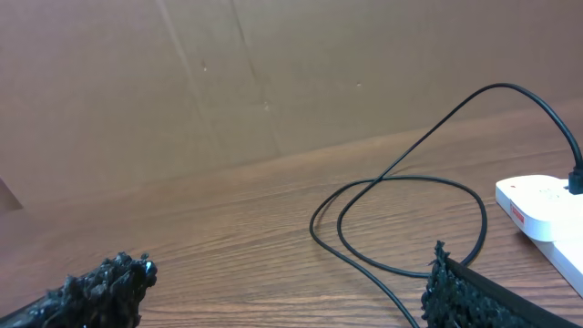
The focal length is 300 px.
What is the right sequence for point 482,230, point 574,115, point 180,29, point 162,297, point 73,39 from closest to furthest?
point 482,230 → point 162,297 → point 574,115 → point 180,29 → point 73,39

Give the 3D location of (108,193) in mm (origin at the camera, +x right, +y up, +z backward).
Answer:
(-476, -82, -777)

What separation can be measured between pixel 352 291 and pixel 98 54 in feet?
2.237

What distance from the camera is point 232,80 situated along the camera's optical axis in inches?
23.97

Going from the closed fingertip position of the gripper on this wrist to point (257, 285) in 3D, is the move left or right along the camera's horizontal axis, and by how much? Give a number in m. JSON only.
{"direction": "left", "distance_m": 0.037}

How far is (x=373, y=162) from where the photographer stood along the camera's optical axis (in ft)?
1.707

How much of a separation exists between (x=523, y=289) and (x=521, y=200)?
0.079 meters

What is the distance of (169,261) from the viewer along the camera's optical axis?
17.06 inches

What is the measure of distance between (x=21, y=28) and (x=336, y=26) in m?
0.671

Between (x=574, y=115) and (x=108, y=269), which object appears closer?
(x=108, y=269)

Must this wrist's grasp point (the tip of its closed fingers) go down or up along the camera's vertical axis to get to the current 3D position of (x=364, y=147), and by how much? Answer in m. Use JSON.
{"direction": "up", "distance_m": 0.065}

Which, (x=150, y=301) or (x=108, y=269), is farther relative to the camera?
(x=150, y=301)

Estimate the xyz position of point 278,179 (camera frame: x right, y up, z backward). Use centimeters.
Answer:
(-2.0, -3.3, -56.6)

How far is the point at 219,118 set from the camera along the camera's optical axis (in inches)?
25.59

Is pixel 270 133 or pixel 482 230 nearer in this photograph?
pixel 482 230

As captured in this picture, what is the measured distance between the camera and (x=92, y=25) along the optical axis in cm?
60.5

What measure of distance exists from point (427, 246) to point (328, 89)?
0.361 m

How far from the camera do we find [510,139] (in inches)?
18.11

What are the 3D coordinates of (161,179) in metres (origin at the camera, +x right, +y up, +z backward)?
(-0.322, -0.041, -0.746)

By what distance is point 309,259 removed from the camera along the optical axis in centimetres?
35.8

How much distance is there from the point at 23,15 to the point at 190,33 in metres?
0.372

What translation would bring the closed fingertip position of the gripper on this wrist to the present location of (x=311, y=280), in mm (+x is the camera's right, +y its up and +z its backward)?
(26, -96, -234)

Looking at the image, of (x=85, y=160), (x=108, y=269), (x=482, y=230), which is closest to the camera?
(x=108, y=269)

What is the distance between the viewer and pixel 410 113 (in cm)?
58.0

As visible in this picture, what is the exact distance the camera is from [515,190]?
322 millimetres

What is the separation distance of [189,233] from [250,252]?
0.140 m

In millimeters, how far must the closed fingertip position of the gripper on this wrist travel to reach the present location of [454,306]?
48
